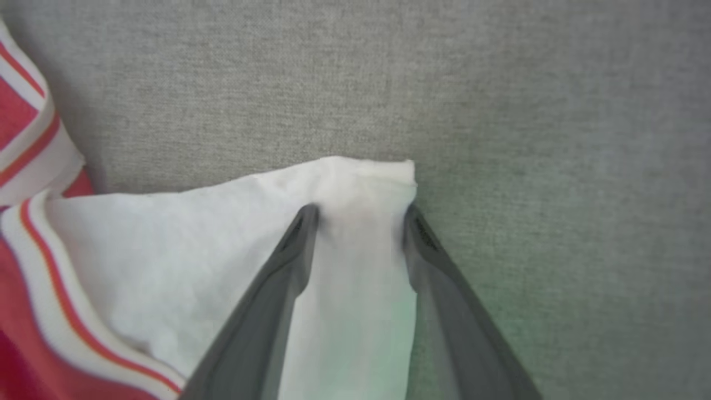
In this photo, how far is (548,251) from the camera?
0.308 ft

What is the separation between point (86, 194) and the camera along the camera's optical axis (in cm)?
10.8

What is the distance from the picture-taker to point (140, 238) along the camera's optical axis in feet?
0.332

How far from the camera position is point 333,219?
0.316 ft

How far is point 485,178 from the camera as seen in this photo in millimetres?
92

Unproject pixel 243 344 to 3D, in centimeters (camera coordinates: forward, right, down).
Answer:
(6.0, -2.5, 3.4)

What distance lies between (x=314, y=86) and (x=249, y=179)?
4.1cm

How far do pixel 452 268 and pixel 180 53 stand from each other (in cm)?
12.0

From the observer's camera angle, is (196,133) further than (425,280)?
Yes

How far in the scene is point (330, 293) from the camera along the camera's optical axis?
100 millimetres

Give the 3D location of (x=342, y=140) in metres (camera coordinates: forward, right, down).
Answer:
(0.095, -0.004, -0.020)

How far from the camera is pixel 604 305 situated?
0.095 m

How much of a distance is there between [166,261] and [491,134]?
127 millimetres

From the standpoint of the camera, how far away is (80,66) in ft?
0.342

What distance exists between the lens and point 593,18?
0.083m

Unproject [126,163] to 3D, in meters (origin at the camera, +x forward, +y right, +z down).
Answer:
(0.106, -0.091, -0.013)

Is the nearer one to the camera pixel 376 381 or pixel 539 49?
pixel 539 49

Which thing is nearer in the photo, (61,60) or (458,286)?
(458,286)

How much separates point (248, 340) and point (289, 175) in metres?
0.055

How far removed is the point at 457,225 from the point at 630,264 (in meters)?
0.064

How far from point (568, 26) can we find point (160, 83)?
0.145 metres
